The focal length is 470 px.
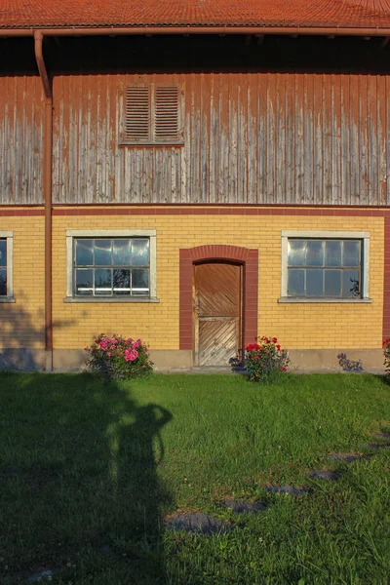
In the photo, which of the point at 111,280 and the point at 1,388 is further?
the point at 111,280

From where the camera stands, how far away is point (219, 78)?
9844 millimetres

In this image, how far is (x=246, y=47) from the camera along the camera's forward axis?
9.76m

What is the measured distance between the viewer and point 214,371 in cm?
966

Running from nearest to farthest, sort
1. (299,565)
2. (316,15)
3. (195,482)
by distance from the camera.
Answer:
(299,565)
(195,482)
(316,15)

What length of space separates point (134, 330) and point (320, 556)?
23.7 ft

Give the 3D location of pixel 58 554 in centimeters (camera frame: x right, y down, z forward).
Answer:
(-86, 164, 293)

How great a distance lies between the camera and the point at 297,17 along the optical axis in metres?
9.35

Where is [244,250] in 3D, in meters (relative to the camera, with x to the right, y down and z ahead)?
(1.03, -0.89, 9.79)

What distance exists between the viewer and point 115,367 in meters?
8.39

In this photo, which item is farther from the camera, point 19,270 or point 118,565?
point 19,270

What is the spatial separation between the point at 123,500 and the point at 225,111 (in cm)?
831

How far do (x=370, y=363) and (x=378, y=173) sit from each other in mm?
4008

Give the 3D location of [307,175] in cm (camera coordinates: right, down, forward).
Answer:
(236, -246, 980)

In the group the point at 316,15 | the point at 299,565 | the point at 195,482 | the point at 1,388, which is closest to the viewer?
the point at 299,565

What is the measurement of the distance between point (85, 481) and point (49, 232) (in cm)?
680

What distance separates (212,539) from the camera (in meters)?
3.04

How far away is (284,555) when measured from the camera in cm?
283

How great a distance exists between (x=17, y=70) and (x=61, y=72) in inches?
38.1

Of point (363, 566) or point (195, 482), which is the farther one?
point (195, 482)

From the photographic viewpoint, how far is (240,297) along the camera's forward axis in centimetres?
1013

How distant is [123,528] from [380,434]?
11.6 ft

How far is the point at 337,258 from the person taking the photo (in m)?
10.0
